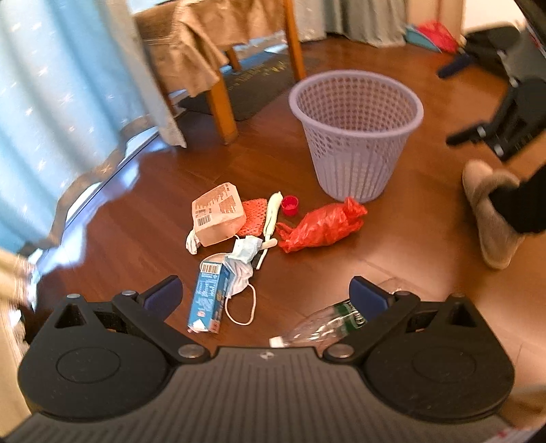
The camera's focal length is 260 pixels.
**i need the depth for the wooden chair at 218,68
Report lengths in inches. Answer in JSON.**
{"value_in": 18.5}

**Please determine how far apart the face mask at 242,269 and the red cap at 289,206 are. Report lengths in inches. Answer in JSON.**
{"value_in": 6.7}

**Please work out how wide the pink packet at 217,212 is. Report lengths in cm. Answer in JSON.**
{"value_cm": 9.8}

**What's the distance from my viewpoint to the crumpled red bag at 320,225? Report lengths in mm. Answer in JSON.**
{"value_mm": 447}

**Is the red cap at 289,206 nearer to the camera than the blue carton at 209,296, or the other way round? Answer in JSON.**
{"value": "blue carton"}

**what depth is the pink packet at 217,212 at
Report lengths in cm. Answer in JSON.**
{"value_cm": 47.2}

